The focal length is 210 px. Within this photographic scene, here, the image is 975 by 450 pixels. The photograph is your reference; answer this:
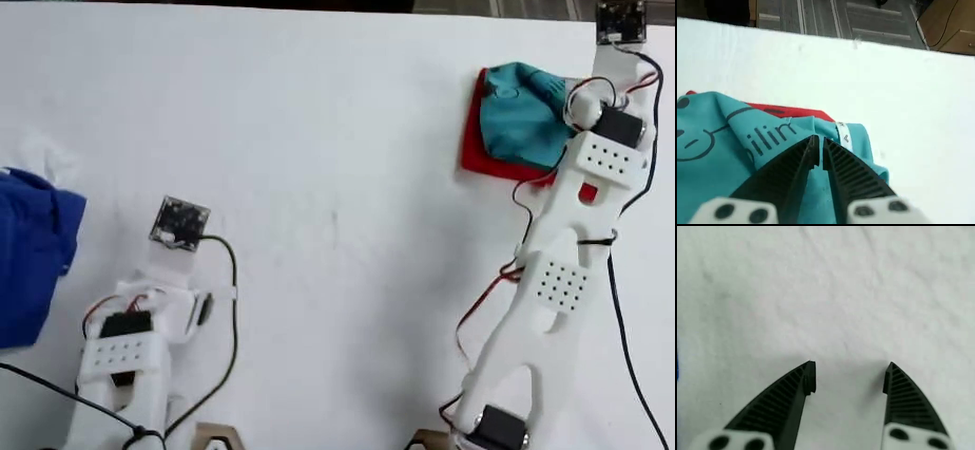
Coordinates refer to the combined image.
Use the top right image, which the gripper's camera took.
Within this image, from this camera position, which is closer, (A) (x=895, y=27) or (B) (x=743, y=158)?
(B) (x=743, y=158)

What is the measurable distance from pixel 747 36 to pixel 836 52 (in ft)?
0.346

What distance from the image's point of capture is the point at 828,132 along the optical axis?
179 millimetres

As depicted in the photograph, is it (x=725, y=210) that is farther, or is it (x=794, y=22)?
(x=794, y=22)

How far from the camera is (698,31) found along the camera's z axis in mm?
222

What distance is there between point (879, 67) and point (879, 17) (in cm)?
142.4

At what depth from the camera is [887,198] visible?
8.1 cm

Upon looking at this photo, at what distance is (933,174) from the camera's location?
234mm

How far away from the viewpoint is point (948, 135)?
10.38 inches

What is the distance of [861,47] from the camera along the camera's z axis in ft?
0.928

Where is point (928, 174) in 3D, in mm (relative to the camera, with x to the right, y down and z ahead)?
(108, 68, 233)

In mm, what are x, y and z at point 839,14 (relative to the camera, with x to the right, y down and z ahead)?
(61, -657, 1418)

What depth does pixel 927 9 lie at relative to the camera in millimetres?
1621

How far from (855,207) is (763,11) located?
1376mm

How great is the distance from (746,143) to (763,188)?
0.238 ft

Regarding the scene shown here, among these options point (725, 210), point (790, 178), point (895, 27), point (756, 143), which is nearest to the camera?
point (725, 210)

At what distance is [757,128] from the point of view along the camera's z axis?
0.159 metres

